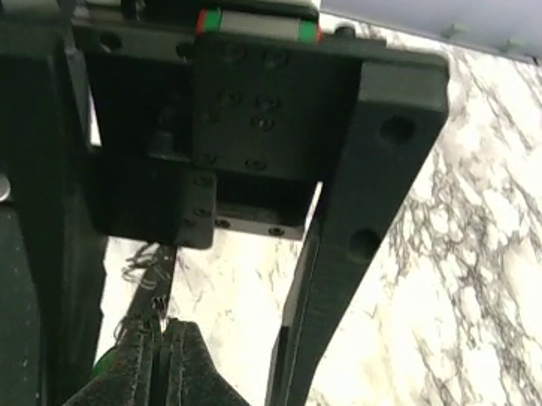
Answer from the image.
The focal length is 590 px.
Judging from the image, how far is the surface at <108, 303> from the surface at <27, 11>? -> 211 mm
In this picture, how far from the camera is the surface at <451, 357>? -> 539 mm
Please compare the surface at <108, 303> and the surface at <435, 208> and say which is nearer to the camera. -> the surface at <108, 303>
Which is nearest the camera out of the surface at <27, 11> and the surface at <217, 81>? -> the surface at <217, 81>
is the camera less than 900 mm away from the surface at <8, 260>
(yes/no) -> yes
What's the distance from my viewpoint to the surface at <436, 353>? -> 535 mm
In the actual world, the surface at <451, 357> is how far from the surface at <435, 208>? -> 167 mm
